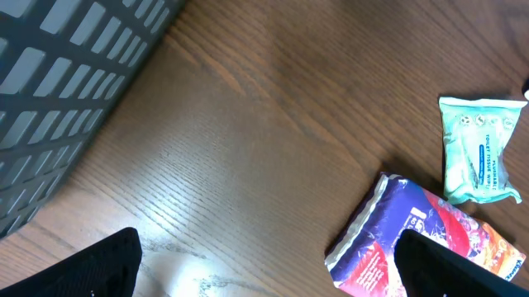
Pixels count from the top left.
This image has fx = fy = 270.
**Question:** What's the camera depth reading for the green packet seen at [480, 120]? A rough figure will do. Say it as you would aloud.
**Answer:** twenty-nine centimetres

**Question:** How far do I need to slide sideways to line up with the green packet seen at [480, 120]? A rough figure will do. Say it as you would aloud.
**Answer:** right: twenty-four centimetres

